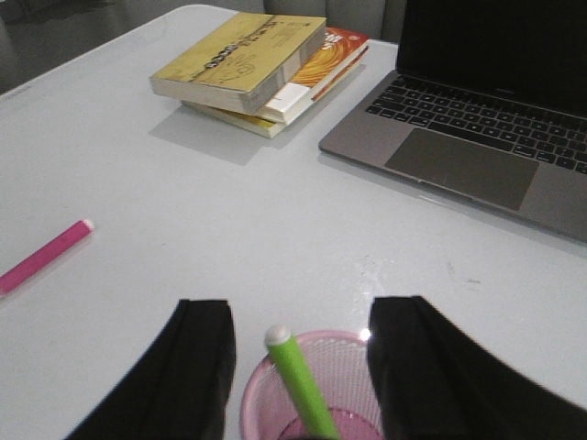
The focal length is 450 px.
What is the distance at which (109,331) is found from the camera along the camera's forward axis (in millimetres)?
366

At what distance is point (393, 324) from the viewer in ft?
0.330

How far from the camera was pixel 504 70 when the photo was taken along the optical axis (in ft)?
1.865

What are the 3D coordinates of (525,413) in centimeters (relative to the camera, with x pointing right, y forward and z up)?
(3.5, 6.9, -3.1)

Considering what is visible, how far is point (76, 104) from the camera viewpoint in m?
0.617

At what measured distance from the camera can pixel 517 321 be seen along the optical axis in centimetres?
35.7

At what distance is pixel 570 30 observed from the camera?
0.506 meters

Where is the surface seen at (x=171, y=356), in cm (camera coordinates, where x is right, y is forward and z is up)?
(-2.3, 8.9, -2.9)

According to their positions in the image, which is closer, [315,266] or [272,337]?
[272,337]

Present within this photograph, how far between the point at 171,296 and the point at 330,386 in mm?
177

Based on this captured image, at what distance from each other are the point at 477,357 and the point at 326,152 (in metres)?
0.446

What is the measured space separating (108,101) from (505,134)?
1.675 feet

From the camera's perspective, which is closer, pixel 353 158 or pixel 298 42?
pixel 353 158

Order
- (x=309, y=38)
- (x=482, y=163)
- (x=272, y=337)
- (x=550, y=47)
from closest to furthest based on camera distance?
(x=272, y=337)
(x=482, y=163)
(x=550, y=47)
(x=309, y=38)

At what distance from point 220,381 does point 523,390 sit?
0.177 feet

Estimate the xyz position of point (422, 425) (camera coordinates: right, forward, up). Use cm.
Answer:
(2.2, 7.5, -3.5)

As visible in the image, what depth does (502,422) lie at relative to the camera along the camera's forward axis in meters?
0.067

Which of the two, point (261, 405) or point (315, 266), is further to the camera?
point (315, 266)

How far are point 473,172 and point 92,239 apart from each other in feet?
1.289

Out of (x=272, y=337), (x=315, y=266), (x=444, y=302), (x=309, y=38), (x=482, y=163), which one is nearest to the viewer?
(x=272, y=337)

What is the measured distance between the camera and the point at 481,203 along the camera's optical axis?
0.445m

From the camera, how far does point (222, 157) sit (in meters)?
0.524

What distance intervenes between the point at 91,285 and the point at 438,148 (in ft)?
1.262
